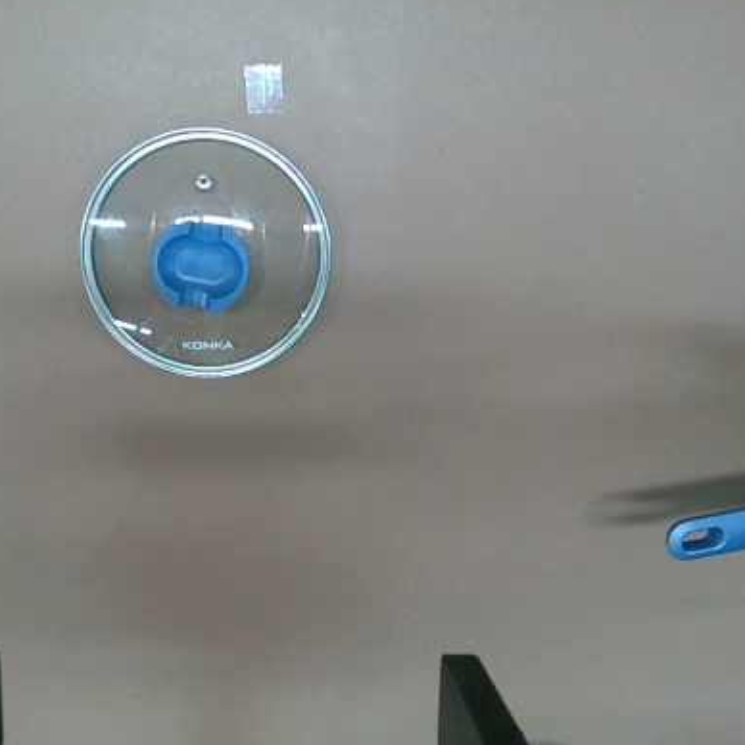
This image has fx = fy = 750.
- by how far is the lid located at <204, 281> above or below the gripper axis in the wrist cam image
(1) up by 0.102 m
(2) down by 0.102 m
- (1) up by 0.102 m
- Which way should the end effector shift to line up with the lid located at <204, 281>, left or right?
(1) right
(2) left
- (2) left
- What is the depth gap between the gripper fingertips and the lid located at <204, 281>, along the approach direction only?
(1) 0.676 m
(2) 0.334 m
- (2) 0.334 m
